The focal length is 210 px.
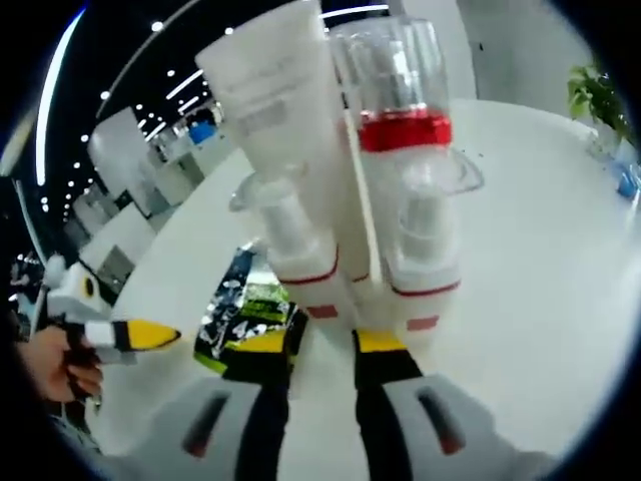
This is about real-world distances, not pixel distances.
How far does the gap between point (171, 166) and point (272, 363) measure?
147.27 inches

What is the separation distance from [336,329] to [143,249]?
1.989m

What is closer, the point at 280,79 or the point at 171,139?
the point at 280,79

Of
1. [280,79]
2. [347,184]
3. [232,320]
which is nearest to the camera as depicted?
[280,79]

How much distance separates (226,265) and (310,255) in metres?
0.197

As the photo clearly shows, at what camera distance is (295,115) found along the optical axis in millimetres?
69

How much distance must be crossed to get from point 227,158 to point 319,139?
751 mm

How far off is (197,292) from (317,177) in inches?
8.70

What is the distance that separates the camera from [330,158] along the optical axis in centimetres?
8.0

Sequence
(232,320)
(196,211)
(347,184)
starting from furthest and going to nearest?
1. (196,211)
2. (232,320)
3. (347,184)

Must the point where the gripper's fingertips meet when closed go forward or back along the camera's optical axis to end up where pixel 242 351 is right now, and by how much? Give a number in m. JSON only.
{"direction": "back", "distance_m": 0.045}

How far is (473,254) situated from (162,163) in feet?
13.498

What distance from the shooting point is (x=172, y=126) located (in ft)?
11.757

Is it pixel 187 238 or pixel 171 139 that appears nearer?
pixel 187 238

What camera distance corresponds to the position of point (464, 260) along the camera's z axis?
14.8 centimetres

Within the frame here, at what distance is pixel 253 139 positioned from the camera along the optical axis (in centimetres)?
7.8

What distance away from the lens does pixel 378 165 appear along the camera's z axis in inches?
2.70

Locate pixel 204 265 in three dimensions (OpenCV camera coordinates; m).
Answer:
(-0.159, 0.037, 0.252)

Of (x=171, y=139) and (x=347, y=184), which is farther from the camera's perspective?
(x=171, y=139)

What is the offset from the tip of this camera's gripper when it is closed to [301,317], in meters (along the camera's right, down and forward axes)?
(-0.027, 0.006, 0.026)

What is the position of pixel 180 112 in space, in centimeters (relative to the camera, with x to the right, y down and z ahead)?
(-347.5, -309.1, 360.5)

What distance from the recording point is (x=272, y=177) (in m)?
0.077

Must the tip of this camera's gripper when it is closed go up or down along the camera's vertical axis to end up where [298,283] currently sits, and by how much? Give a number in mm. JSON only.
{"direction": "up", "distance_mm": 36}

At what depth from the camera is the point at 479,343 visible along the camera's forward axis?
0.099 m

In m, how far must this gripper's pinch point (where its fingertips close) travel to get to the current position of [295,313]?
0.046

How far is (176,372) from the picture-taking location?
0.465 ft

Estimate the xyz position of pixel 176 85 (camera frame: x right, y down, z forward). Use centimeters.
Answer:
(-341.9, -359.6, 303.3)
